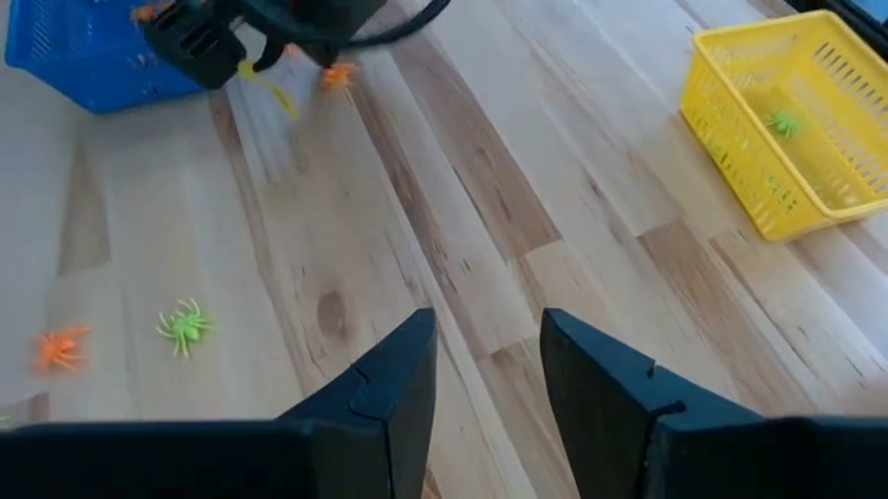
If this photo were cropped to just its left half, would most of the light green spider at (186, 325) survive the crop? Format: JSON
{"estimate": "yes"}
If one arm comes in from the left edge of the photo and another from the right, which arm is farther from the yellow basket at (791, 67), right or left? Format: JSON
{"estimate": "left"}
